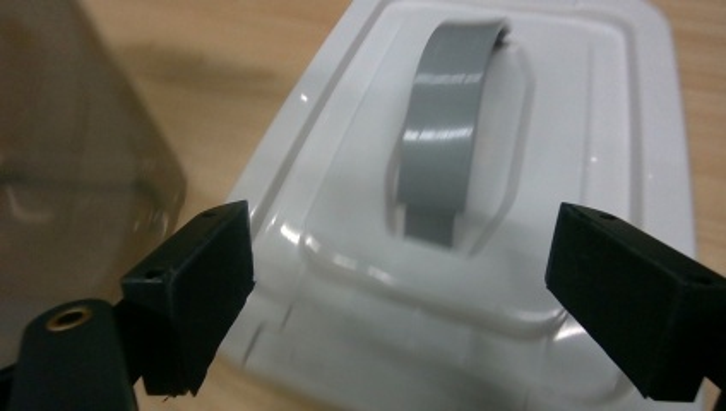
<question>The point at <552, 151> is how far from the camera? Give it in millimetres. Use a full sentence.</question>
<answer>From the lens, the point at <552, 151> is about 165 millimetres away.</answer>
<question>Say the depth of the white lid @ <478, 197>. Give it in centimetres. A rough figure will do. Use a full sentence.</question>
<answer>The distance between the lens and the white lid @ <478, 197> is 16 centimetres.</answer>
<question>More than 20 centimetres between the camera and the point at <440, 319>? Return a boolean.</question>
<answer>false</answer>
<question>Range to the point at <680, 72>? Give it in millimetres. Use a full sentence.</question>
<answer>The point at <680, 72> lies at roughly 184 millimetres from the camera.</answer>
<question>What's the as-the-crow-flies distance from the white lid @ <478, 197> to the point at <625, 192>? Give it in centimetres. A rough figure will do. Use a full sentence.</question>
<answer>From the white lid @ <478, 197> to the point at <625, 192> it is 6 centimetres.</answer>
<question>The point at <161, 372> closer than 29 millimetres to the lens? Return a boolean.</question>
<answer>false</answer>
